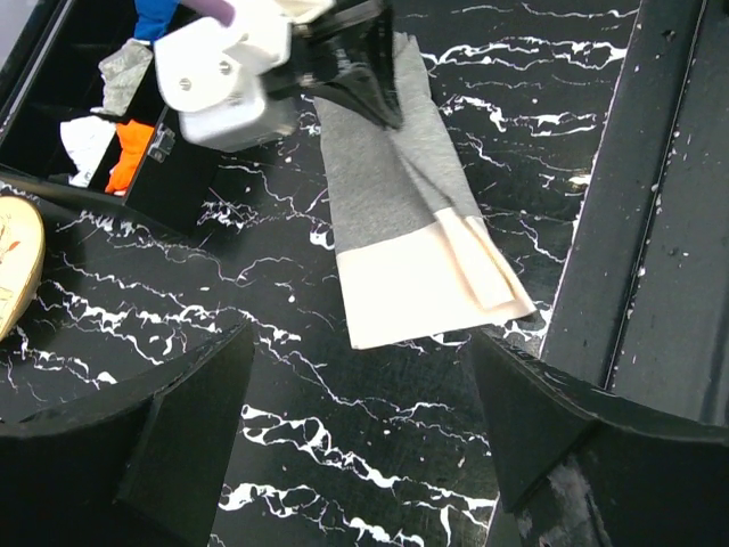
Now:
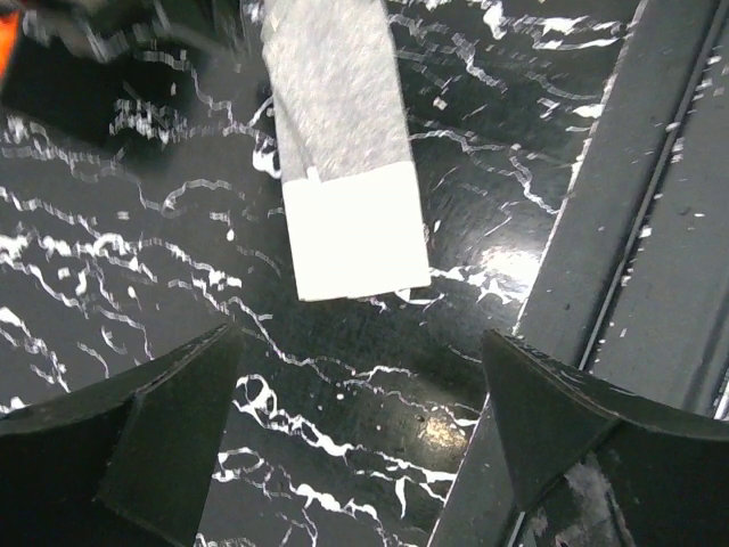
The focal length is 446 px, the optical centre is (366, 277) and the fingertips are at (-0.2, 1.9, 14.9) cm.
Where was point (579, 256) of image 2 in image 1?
[589, 299]
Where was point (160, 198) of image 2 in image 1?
[234, 274]
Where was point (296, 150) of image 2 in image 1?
[345, 226]
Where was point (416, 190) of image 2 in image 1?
[443, 250]
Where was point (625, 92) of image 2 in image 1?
[611, 164]
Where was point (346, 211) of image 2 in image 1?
[387, 270]
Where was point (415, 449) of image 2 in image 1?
[456, 478]
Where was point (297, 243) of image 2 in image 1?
[348, 300]
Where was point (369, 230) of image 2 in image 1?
[406, 285]
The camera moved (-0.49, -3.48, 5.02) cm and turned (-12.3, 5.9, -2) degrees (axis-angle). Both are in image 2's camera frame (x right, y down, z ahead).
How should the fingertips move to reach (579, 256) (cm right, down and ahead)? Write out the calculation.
In image 1: (589, 299)
Lens distortion: small
Corrected for the turn = (589, 299) rotated by (12.3, -5.9, 2) degrees = (537, 210)
Shift in y = 210 − 256 = -46 px
Pixels from centre = 210 − 277 = -67 px
Depth = (focal length × move down − pixels from centre × move ahead) / shift = (446 × (-3.48) − (-67) × 5.02) / (-46) = (-1552.08 − (-336.34)) / (-46) = -1215.74 / (-46) = 26.4 cm
Right of the camera = (x − centre x) × depth / focal length = (579 − 366) × 26.4 / 446 = 12.6 cm
Down from the camera = (y − centre y) × depth / focal length = (256 − 277) × 26.4 / 446 = -1.2 cm
Offset = (right, down, depth) − fingertips = (12.6, -1.2, 26.4) − (-0.2, 1.9, 14.9) = (12.8, -3.1, 11.5) cm
Between the fingers? no
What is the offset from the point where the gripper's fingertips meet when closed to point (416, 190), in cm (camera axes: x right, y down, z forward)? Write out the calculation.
In image 1: (443, 250)
Lens distortion: small
Corrected for the turn = (443, 250) rotated by (12.3, -5.9, 2) degrees = (401, 154)
Shift in y = 154 − 190 = -36 px
Pixels from centre = 154 − 277 = -123 px
Depth = (focal length × move down − pixels from centre × move ahead) / shift = (446 × (-3.48) − (-123) × 5.02) / (-36) = (-1552.08 − (-617.46)) / (-36) = -934.62 / (-36) = 26.0 cm
Right of the camera = (x − centre x) × depth / focal length = (416 − 366) × 26.0 / 446 = 2.9 cm
Down from the camera = (y − centre y) × depth / focal length = (190 − 277) × 26.0 / 446 = -5.1 cm
Offset = (right, down, depth) − fingertips = (2.9, -5.1, 26.0) − (-0.2, 1.9, 14.9) = (3.1, -7.0, 11.1) cm
Between the fingers? no
